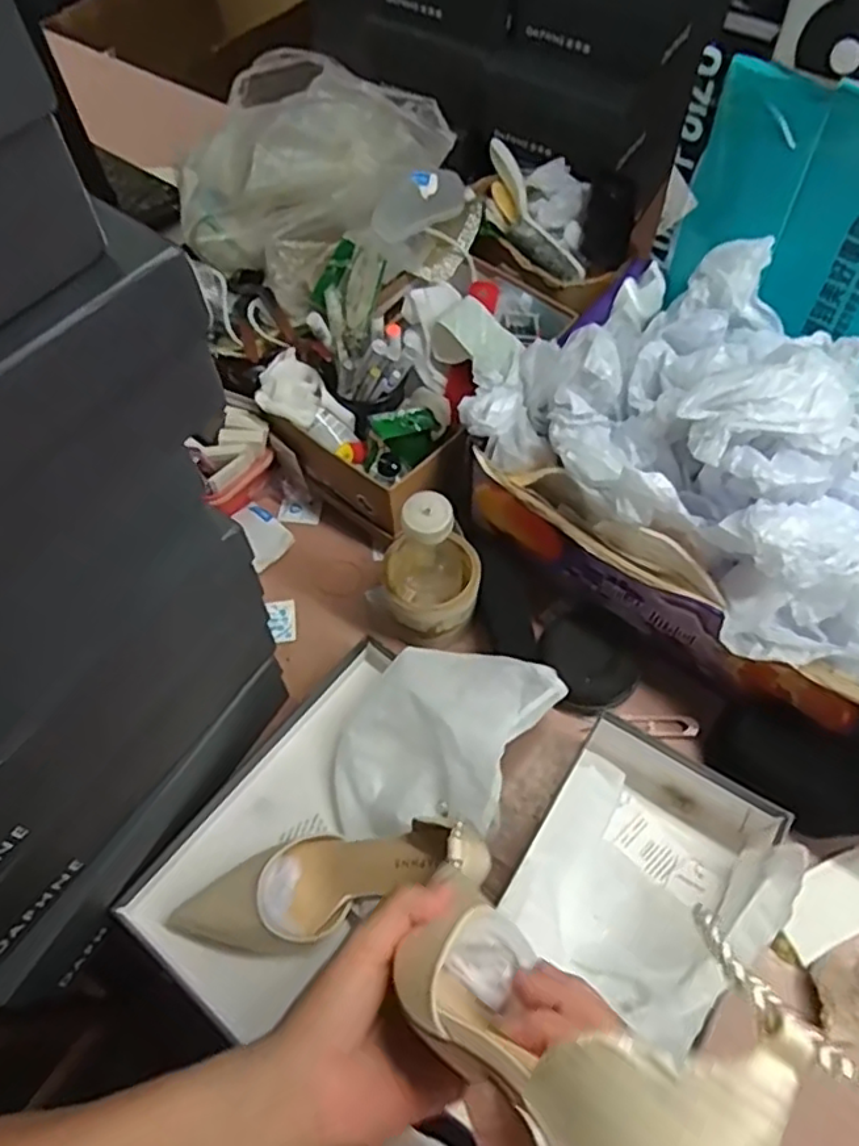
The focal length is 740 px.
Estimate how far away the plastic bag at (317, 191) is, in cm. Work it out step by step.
Edges: (426, 97), (290, 317)
Physical span ≈ 27.9 cm
Span in pixels = √((426 - 290)² + (317 - 97)²) = 259 px
Depth = focal length · physical span / span in pixels = 740 · 27.9 / 259 = 79.7 cm
